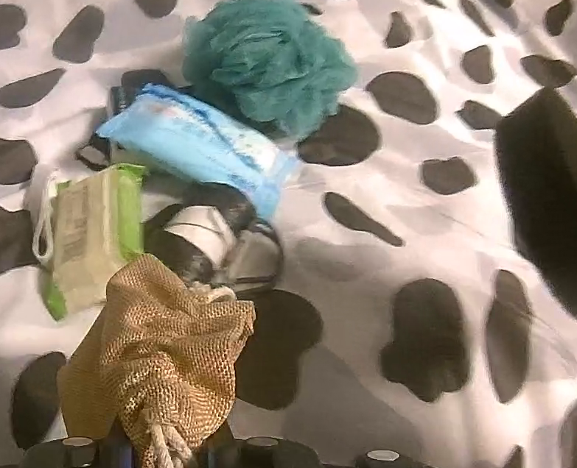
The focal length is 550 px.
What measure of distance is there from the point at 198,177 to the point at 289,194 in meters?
0.071

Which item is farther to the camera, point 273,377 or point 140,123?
point 140,123

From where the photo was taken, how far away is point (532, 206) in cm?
23.0

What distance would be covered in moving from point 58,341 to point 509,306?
0.940 ft

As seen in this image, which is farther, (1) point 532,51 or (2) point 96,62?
(1) point 532,51

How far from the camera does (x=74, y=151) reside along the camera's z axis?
1.238ft

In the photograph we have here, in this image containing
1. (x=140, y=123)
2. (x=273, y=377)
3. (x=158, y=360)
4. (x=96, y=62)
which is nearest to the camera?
(x=158, y=360)

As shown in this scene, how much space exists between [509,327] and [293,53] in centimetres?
24.0

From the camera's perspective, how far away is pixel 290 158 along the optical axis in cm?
41.2

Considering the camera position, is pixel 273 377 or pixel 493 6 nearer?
pixel 273 377

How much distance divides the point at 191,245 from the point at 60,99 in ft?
0.642

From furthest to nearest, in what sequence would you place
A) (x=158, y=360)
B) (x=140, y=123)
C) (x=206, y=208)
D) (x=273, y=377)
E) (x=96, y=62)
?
(x=96, y=62), (x=140, y=123), (x=206, y=208), (x=273, y=377), (x=158, y=360)

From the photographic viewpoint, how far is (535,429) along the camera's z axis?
1.081 feet

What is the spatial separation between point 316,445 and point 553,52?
57.2cm

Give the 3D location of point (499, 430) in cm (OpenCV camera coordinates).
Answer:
(14.1, 12.0, 31.9)

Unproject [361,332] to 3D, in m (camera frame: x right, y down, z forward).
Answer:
(0.045, 0.058, 0.323)

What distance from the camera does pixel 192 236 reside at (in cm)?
30.5

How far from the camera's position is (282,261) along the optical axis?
34.6 centimetres

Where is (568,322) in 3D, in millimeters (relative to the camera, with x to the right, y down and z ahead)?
(207, 57, 358)

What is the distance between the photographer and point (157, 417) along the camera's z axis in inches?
4.81

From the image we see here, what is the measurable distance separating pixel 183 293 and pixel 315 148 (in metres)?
0.294

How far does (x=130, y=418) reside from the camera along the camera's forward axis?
0.122m

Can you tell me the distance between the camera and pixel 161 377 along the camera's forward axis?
0.131 metres
